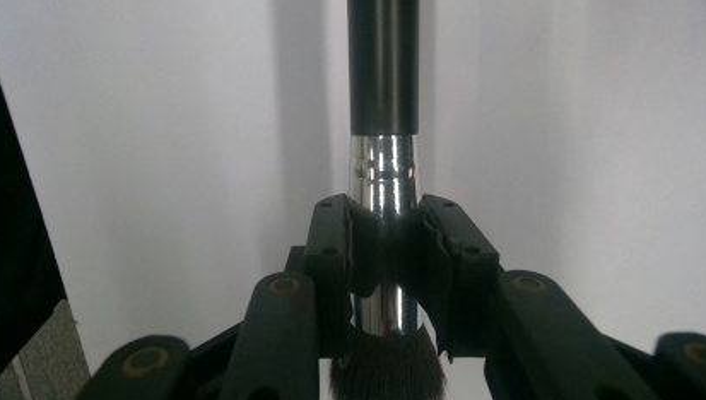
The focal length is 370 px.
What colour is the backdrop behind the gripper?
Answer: White or pale grey
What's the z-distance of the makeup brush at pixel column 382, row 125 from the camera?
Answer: around 3.3 in
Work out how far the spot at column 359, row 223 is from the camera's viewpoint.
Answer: around 3.5 in
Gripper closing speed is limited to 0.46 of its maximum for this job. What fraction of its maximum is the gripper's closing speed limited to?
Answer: 0.46 of maximum
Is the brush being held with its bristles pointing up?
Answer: No, the bristles point down towards the bottom of the photo.
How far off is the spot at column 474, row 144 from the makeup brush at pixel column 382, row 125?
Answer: around 3.0 in
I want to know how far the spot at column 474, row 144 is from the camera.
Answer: around 5.7 in
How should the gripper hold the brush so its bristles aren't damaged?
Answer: Gently, by the ferrule or handle
